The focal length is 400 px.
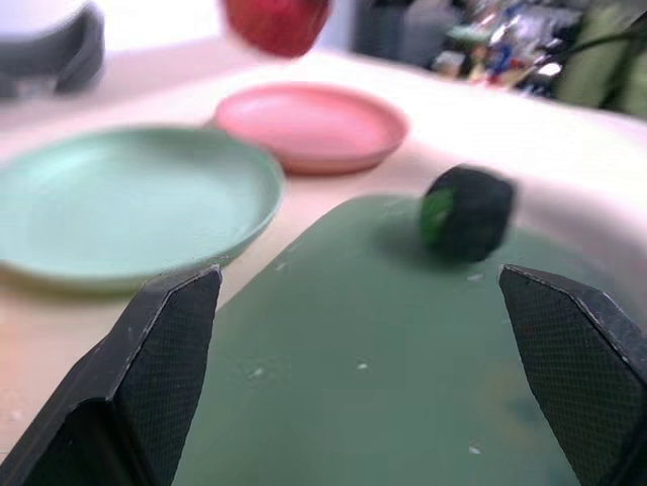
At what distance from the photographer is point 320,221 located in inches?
11.32

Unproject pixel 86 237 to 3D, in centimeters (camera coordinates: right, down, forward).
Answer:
(-15.1, -0.4, 25.2)

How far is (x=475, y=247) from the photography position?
0.236 meters

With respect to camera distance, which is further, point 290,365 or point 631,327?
point 290,365

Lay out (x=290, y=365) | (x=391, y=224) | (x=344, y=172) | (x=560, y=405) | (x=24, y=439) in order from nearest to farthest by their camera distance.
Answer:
(x=24, y=439), (x=560, y=405), (x=290, y=365), (x=391, y=224), (x=344, y=172)

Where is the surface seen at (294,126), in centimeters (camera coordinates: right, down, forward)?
(-3.1, -12.6, 42.5)

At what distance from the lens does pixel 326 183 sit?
1.109 ft

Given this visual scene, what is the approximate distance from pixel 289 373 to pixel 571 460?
0.418ft

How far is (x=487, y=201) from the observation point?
22.9cm

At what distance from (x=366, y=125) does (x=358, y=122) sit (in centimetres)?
1.2

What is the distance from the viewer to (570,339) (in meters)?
0.073

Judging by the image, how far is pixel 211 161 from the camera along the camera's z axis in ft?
1.095

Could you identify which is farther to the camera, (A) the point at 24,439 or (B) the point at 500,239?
(B) the point at 500,239

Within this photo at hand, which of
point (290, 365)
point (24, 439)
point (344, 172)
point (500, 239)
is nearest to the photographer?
point (24, 439)

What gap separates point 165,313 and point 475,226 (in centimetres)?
19.9

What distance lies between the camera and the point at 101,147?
321 millimetres

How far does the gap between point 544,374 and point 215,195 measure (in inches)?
10.33

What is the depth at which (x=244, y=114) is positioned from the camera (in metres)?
0.423

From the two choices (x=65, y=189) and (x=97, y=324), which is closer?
(x=97, y=324)

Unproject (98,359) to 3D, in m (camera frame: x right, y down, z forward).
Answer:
(-0.035, 0.018, 0.061)

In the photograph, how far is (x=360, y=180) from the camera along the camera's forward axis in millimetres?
348

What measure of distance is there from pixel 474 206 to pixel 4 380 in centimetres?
24.9

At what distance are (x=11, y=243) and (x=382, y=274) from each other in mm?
223
